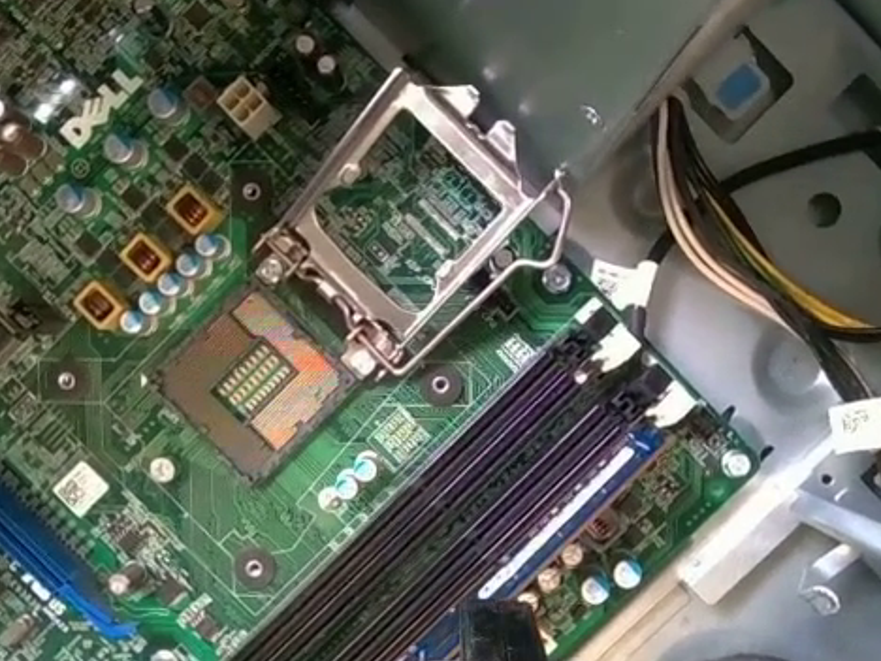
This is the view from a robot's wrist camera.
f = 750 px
Question: Can you tell how far the motherboard at (14, 311) is from the camera? Report lengths in m.
Answer: 0.200

Question: Judging by the image, how wide do you think the open processor socket at (266, 377) is? Report lengths in m.
Answer: 0.040

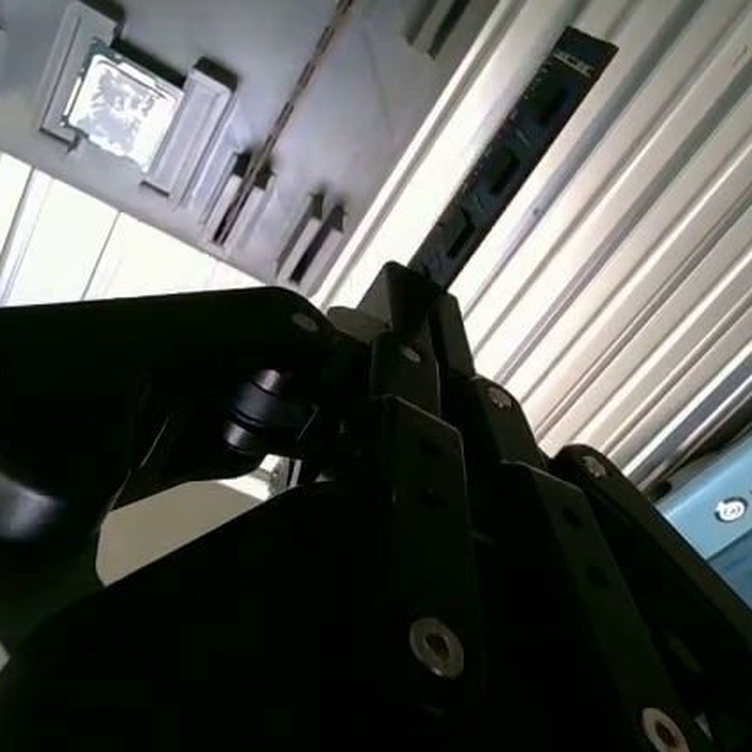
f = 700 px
Question: Can you tell how far the ribbed desk at (735, 179) is from the camera? Report lengths in m.
Answer: 0.311

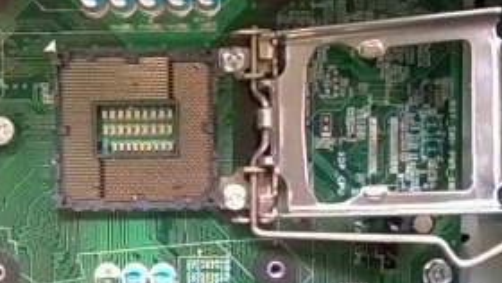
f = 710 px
Question: Can you tell how far the open processor socket at (131, 131) is from the camera? Report lengths in m.
Answer: 0.188

